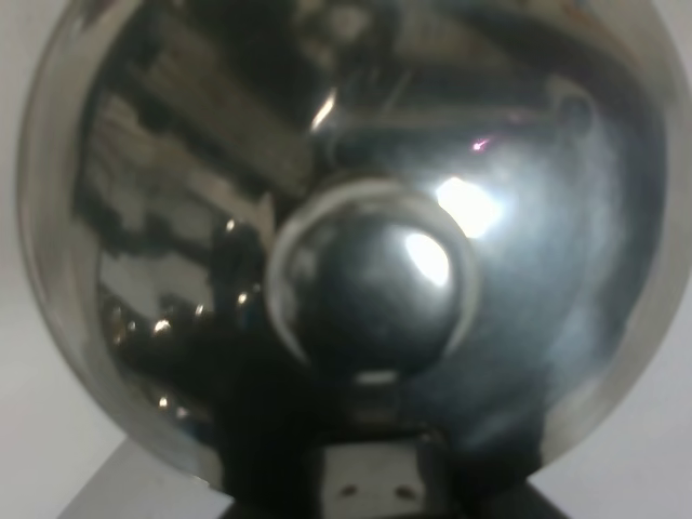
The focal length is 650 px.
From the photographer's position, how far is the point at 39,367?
0.910 feet

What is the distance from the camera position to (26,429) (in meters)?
0.301

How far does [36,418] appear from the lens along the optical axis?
0.300 m

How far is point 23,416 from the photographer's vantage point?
0.959ft

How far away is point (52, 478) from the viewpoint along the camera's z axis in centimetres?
34.5
